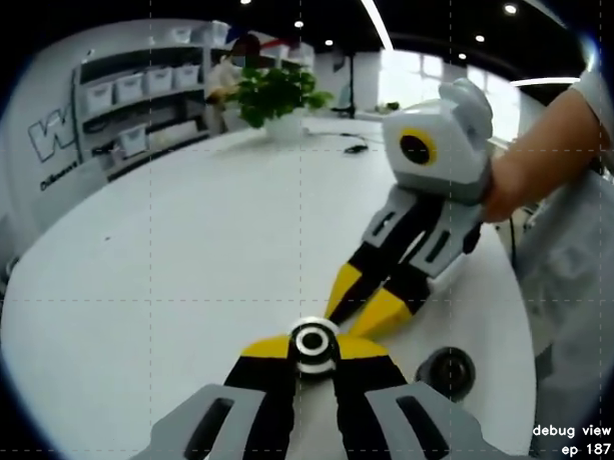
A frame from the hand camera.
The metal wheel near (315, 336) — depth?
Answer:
Approximately 12.5 centimeters.
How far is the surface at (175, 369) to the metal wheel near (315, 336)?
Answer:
Approximately 10.9 centimeters.
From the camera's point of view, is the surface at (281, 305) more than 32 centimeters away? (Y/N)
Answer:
N.
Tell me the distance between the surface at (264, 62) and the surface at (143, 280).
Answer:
Approximately 366.7 centimeters.
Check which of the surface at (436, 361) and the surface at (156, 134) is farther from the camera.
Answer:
The surface at (156, 134).
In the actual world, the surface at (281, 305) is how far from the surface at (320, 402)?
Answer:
Approximately 8.4 centimeters.
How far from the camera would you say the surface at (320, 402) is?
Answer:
Approximately 9.9 centimeters.
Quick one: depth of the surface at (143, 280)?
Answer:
Approximately 18.2 centimeters.
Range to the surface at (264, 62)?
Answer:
Approximately 257.7 centimeters.
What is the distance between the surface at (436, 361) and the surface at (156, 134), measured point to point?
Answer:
Approximately 255.6 centimeters.
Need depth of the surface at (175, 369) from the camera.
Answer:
Approximately 11.0 centimeters.
